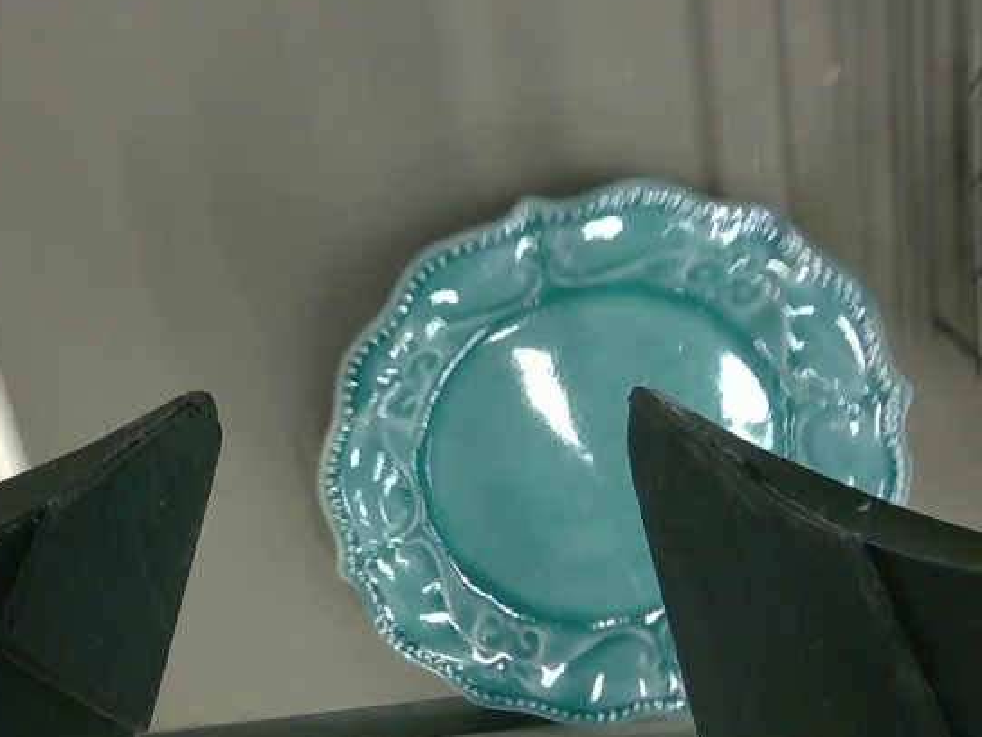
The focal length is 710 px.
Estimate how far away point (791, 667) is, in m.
0.083
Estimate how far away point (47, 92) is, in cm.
23.7
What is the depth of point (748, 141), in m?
0.236
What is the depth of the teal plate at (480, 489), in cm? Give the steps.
Physical size ≈ 20.1 cm
Opposite edges: (386, 638), (806, 242)
Apparent size = √((806 - 386)² + (638 - 242)²) = 577 px
Depth = focal length · physical size / apparent size = 710 · 20.1 / 577 = 24.7 cm
